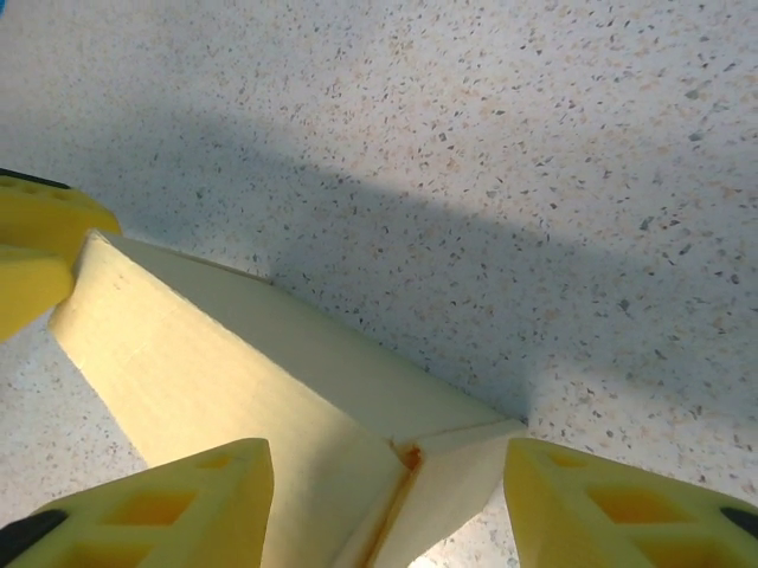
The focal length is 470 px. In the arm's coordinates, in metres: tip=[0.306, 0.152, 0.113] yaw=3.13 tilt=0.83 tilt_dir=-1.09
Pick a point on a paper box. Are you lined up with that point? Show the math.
Paper box: pixel (204, 357)
Going straight down, the gripper lands at: (387, 460)
Error right in the picture ≈ -0.054 m
Error up in the picture ≈ 0.023 m
Picture right, in the arm's axes = (cos(yaw), sin(yaw)) = (cos(3.13), sin(3.13)) = (-1.000, 0.012)
Picture up, in the arm's axes = (-sin(yaw), cos(yaw)) = (-0.012, -1.000)
Move = error right × picture right + error up × picture up = -0.054 × (-1.000, 0.012) + 0.023 × (-0.012, -1.000) = (0.054, -0.024) m
New position = tip + move = (0.306, 0.152) + (0.054, -0.024) = (0.360, 0.128) m
Length of the move = √(0.054² + (-0.024)²) = 0.059 m
Lined up (within 0.02 m)? 0.059 ≥ 0.02, so no
